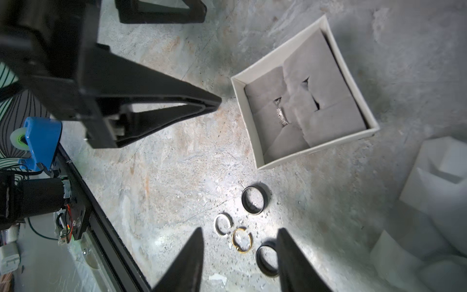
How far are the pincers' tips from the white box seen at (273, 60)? From the fingertips, the distance to the white box seen at (273, 60) comes to 4.6 inches.
